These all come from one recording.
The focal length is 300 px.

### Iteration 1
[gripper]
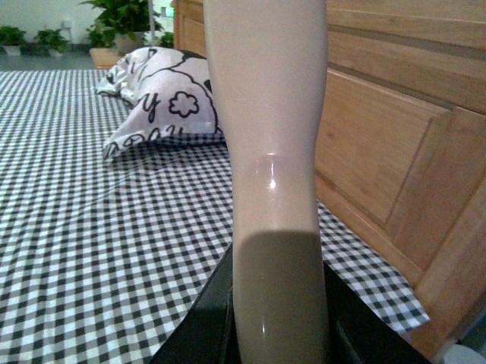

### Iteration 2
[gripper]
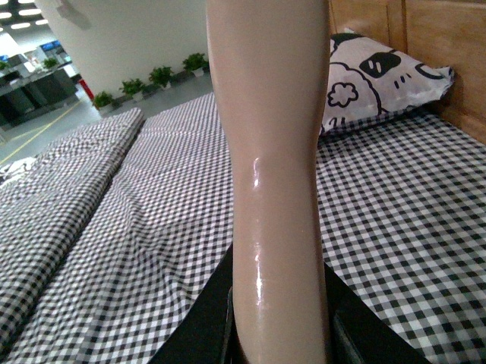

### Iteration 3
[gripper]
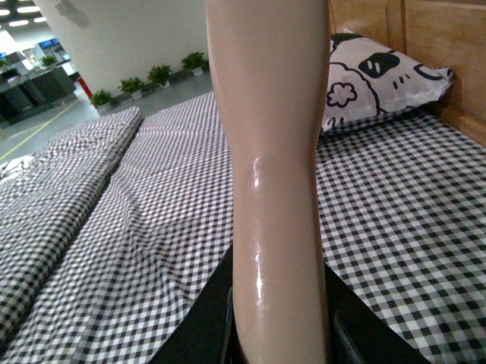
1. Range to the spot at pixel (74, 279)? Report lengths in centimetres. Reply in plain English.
The camera sees the spot at pixel (74, 279) at a depth of 70.1 cm.
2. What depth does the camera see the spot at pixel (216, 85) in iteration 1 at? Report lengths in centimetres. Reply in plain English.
The depth of the spot at pixel (216, 85) in iteration 1 is 9.7 cm.
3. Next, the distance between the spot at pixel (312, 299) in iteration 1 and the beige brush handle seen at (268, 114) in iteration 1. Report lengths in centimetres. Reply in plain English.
The Euclidean distance from the spot at pixel (312, 299) in iteration 1 to the beige brush handle seen at (268, 114) in iteration 1 measures 4.9 cm.
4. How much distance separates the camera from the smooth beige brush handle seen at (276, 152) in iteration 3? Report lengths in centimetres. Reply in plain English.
The smooth beige brush handle seen at (276, 152) in iteration 3 is at a depth of 8.3 cm.
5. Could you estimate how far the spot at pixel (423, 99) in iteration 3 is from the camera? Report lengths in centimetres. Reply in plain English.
The z-distance from the camera to the spot at pixel (423, 99) in iteration 3 is 66.7 cm.
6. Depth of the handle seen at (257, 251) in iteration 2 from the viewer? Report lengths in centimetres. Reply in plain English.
The handle seen at (257, 251) in iteration 2 has a depth from the camera of 7.3 cm.
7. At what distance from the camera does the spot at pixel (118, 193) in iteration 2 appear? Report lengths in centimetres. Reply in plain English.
From the lens, the spot at pixel (118, 193) in iteration 2 is about 99.2 cm away.
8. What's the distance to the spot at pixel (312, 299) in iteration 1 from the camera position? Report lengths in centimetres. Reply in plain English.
Looking through the camera, the spot at pixel (312, 299) in iteration 1 is about 6.9 cm away.
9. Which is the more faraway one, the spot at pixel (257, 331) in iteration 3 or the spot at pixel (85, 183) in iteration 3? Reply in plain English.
Comparing the spot at pixel (257, 331) in iteration 3 with the spot at pixel (85, 183) in iteration 3, the object at greater depth is the spot at pixel (85, 183) in iteration 3.
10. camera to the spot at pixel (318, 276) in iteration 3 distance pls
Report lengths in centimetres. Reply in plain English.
The spot at pixel (318, 276) in iteration 3 sits 7.1 cm from the camera.
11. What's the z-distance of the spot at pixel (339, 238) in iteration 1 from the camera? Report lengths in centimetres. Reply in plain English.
Seen from the camera, the spot at pixel (339, 238) in iteration 1 lies at a depth of 52.6 cm.
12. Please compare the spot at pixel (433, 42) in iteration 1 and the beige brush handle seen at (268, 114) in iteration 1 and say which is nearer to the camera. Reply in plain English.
Of the spot at pixel (433, 42) in iteration 1 and the beige brush handle seen at (268, 114) in iteration 1, the camera is closer to the beige brush handle seen at (268, 114) in iteration 1.
